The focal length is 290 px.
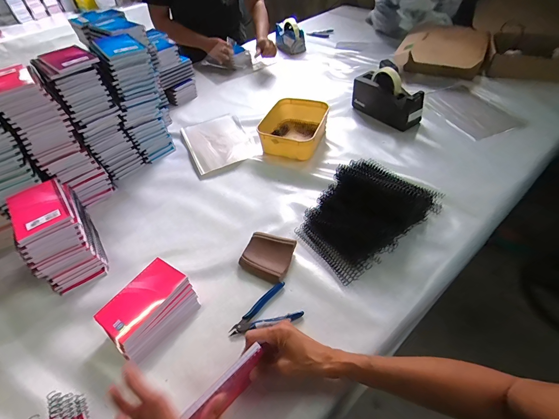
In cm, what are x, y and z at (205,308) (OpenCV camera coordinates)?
(-12.8, 17.2, 50.9)

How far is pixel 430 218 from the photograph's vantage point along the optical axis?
605 mm

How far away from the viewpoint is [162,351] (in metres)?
0.46

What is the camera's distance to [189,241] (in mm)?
621

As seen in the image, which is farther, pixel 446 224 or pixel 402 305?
pixel 446 224

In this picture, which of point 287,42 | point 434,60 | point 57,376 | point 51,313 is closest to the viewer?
point 57,376

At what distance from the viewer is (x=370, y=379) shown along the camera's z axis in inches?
14.79

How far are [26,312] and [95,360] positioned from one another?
0.583ft

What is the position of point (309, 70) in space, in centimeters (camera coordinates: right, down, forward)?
(12.5, -58.4, 123.5)

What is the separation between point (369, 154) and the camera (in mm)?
787

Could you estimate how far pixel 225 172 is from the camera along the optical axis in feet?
2.51

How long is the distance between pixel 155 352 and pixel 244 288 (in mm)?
168

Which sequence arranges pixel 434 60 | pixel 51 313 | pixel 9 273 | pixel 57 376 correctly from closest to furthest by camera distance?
pixel 57 376 < pixel 51 313 < pixel 9 273 < pixel 434 60

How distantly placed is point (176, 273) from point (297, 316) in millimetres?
217

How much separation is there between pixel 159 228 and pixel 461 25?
139.4 centimetres

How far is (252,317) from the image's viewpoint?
484mm

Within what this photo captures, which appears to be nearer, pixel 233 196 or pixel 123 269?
pixel 123 269

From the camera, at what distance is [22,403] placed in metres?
0.43

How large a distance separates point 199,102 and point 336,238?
78.9 centimetres

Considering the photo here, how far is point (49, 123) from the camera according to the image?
0.60m

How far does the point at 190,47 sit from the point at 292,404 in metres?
1.37

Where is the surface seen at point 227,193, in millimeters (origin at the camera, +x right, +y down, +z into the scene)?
(-128, -40, 719)

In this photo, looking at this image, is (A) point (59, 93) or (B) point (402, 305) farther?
(A) point (59, 93)
